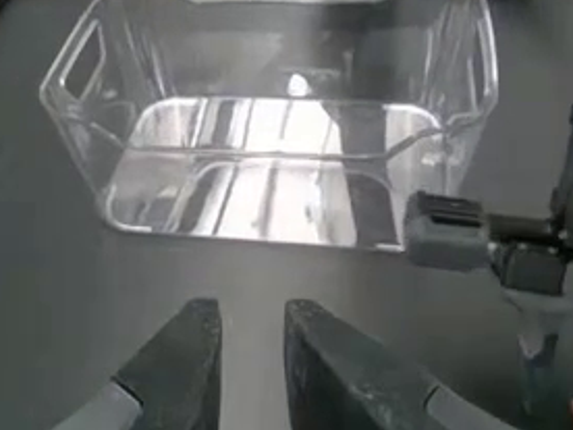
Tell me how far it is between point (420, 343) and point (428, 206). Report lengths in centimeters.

About 10.4 centimeters, straight-line.

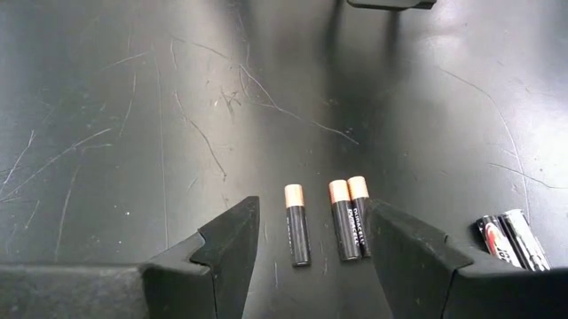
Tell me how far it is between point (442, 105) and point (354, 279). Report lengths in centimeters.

About 14.3 centimeters, straight-line.

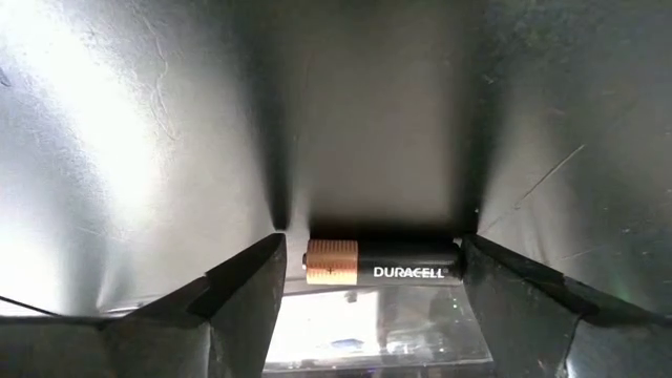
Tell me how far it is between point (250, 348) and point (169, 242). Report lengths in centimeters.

About 5.9 centimeters, straight-line.

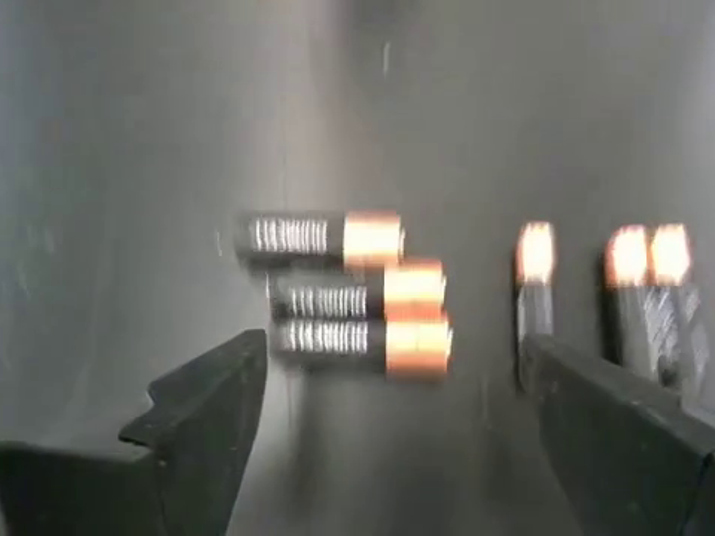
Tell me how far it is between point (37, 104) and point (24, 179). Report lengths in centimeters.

About 3.4 centimeters, straight-line.

